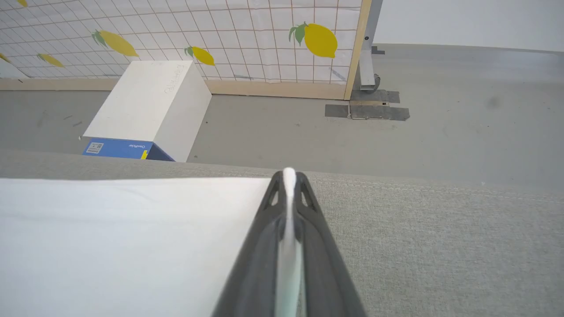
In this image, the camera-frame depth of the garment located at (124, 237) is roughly 18 cm.
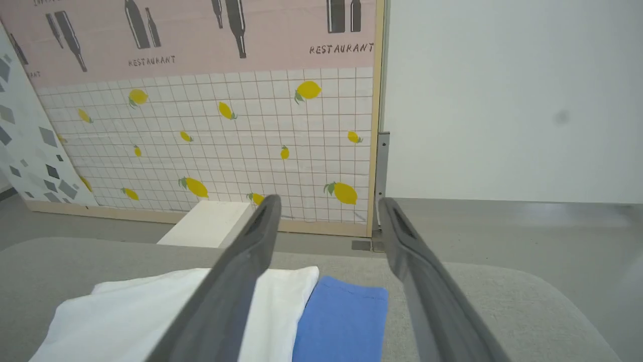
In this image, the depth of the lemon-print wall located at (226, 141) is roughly 85 cm.
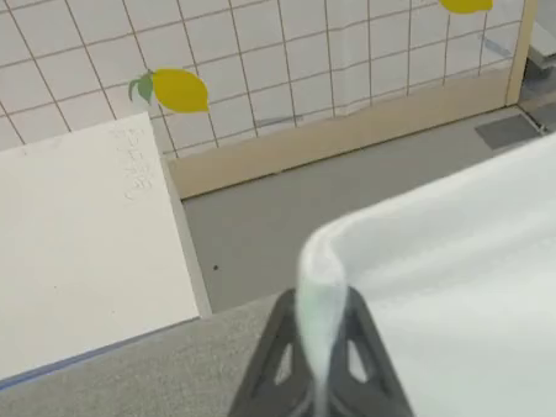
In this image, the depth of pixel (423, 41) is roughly 71 cm.
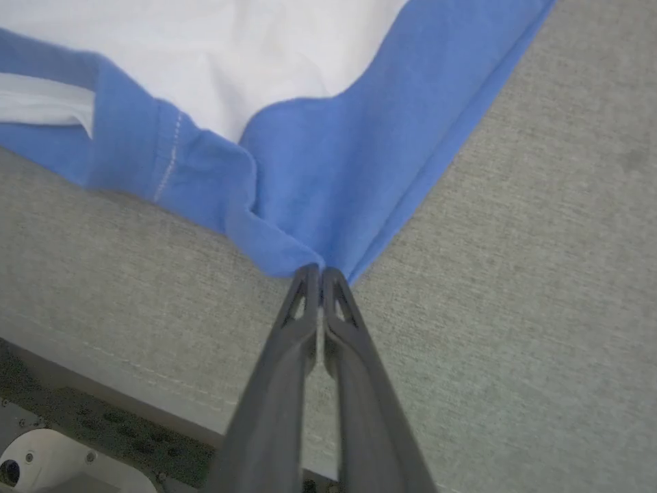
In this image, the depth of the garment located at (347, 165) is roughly 12 cm.
